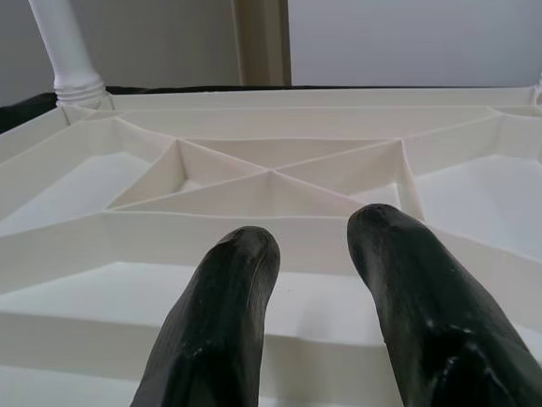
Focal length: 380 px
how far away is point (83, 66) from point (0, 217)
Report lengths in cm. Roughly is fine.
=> 18 centimeters
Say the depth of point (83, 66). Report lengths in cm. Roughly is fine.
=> 36 centimeters
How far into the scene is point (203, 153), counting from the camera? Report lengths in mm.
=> 262 millimeters
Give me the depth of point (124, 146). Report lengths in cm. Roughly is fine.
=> 34 centimeters
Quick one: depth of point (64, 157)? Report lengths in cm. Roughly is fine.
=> 31 centimeters
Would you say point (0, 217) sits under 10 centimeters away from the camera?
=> No
